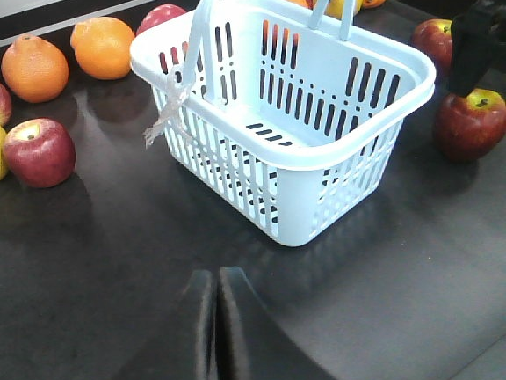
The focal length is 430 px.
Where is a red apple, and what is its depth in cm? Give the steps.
Position in the image: (38, 147)
Opposite edges: (24, 122), (56, 185)
Size in the image = √((56 − 24)² + (185 − 122)²) = 71 px
True size ≈ 8.3 cm
Distance from the camera = focal length × true size / size in the image = 430 × 8.3 / 71 = 50.3 cm
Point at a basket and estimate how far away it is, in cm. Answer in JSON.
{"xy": [284, 102], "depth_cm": 56.1}
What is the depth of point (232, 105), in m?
0.598
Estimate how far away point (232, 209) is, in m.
0.490
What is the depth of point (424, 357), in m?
0.361
